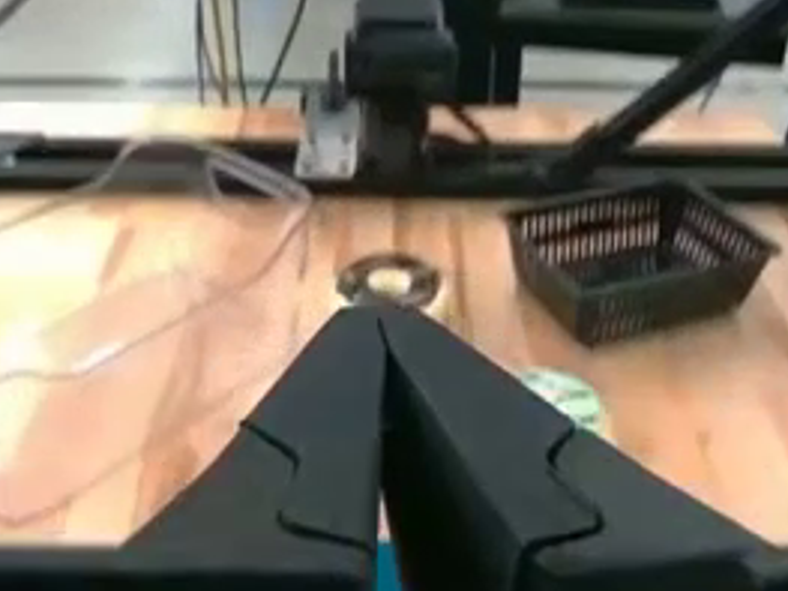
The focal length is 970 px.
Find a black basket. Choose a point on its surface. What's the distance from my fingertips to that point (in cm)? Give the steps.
Where the fingertips would meet: at (380, 340), depth ≈ 11.0 cm
Black basket: at (678, 277), depth ≈ 61.8 cm
Forward = object depth - fingertip depth = 61.8 - 11.0 = 50.8 cm
Right of the fingertips ≈ 23.8 cm
Down from the fingertips ≈ 4.9 cm
Total distance = √(forward² + right² + down²) = √(50.8² + 23.8² + 4.9²) = 56.3 cm
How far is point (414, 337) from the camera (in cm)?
9.5
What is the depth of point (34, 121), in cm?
95.3
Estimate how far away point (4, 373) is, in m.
0.630
